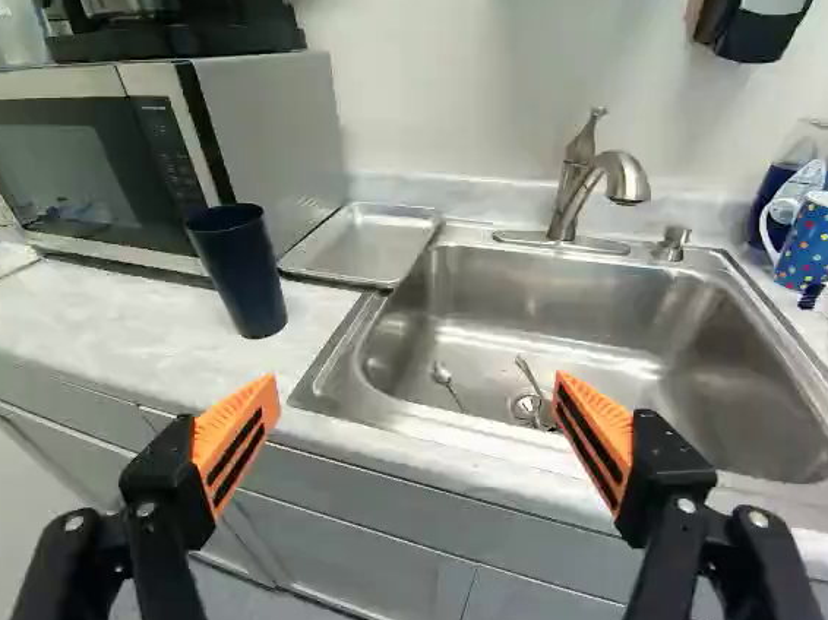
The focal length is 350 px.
**Wiping the photo from its right edge toward its left edge, which gets reached sooner, the patterned mug or the dark blue cup?
Options: the patterned mug | the dark blue cup**
the patterned mug

**An arrow drawn on the photo from the dark blue cup to the patterned mug points which way horizontally, left or right?
Options: left | right**
right

